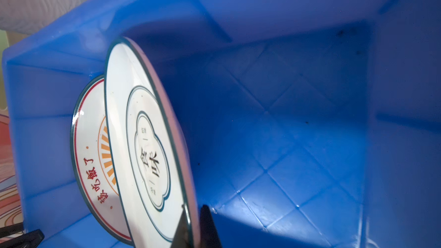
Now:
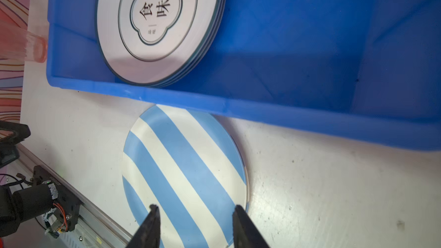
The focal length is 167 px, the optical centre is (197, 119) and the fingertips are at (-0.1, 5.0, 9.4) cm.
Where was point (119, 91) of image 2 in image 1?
out of view
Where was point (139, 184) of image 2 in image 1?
out of view
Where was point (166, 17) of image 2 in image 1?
[159, 179]
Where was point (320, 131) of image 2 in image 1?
out of view
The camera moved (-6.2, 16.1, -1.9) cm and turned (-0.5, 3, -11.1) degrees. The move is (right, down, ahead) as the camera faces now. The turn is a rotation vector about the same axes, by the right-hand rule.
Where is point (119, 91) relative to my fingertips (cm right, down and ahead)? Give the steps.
Same point in image 1: out of view, so can't triangulate
Depth: about 15.6 cm
Right of the camera: about -7.2 cm
Down from the camera: about -2.4 cm
Offset = (right, down, depth) - fingertips = (-7.2, -2.4, 15.6) - (-0.1, 5.0, 9.4) = (-7.1, -7.4, 6.2) cm
Between the fingers? no
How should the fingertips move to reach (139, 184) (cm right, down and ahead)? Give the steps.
Same point in image 1: out of view, so can't triangulate
Depth: about 27.0 cm
Right of the camera: about -9.3 cm
Down from the camera: about 9.7 cm
Offset = (right, down, depth) - fingertips = (-9.3, 9.7, 27.0) - (-0.1, 5.0, 9.4) = (-9.2, 4.7, 17.6) cm
Between the fingers? no
